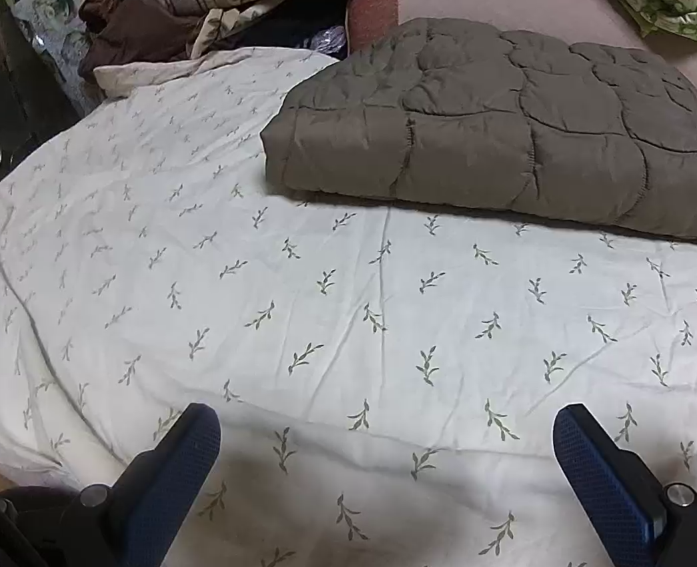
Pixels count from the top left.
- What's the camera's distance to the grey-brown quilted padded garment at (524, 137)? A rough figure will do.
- It's about 28 cm away.
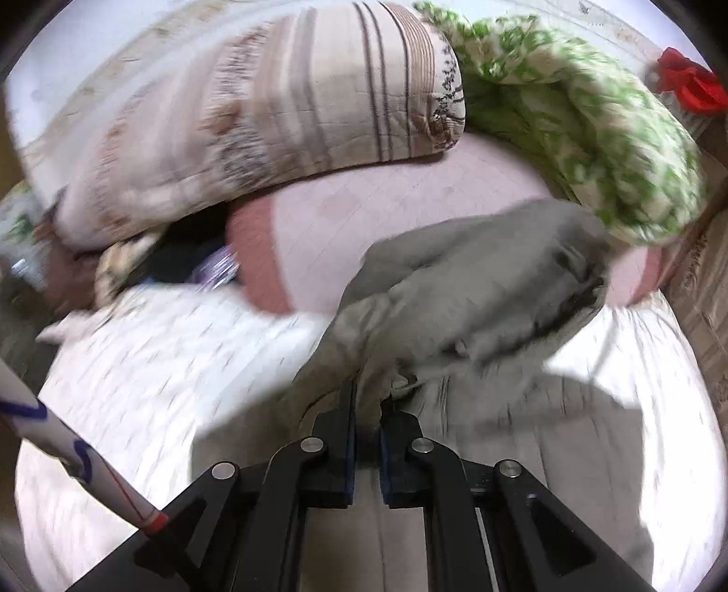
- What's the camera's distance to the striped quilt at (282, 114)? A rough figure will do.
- It's about 26 cm away.
